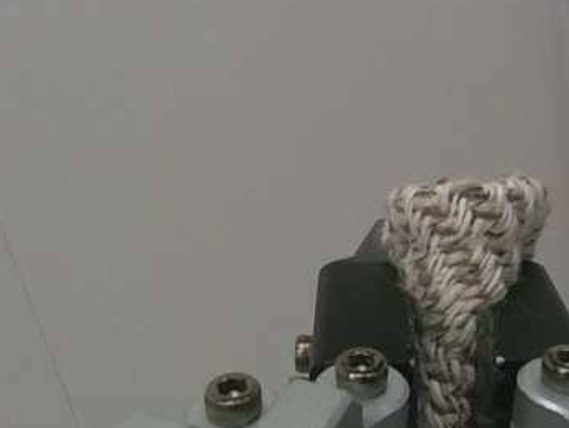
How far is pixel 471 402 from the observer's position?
13.6 centimetres

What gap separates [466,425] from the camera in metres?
0.14

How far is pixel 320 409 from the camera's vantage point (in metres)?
0.10

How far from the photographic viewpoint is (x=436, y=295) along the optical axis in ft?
0.47

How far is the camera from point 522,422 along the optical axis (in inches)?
4.64
